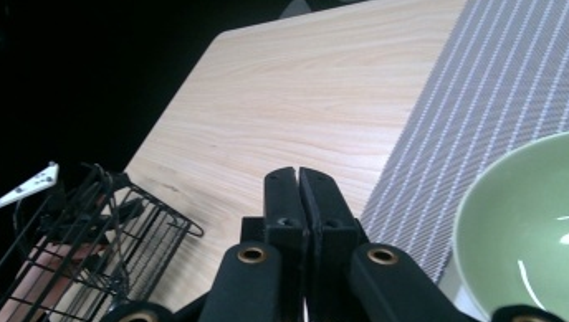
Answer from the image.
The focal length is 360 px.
Along the viewing direction, how far away is pixel (138,180)?
Answer:
In camera coordinates, pixel (138,180) has a depth of 0.602 meters.
If I'm looking through this camera, how far away is pixel (506,215)?
Answer:
In this image, the depth of pixel (506,215) is roughly 0.217 meters.
Between pixel (151,23) and pixel (536,180), which is further from where the shot was taken?
Answer:
Of pixel (536,180) and pixel (151,23), the more remote from the camera is pixel (151,23).
Pixel (194,20): less than 0.57 meters from camera?
Answer:
no
